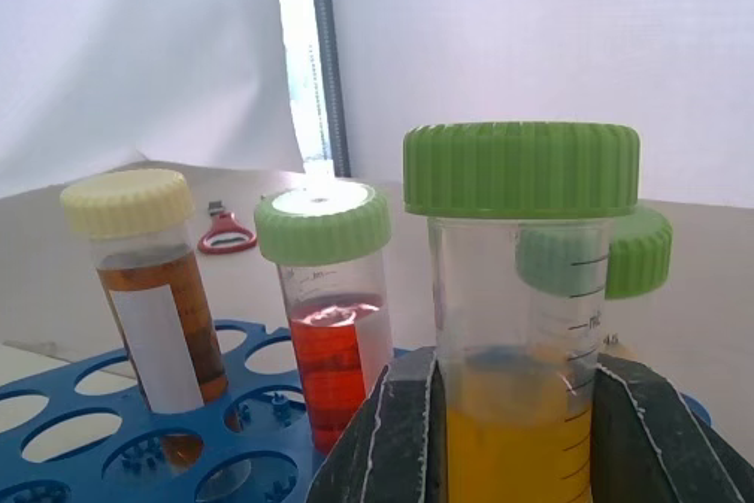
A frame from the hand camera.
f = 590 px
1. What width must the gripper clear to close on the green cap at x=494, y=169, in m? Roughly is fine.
0.01m or so.
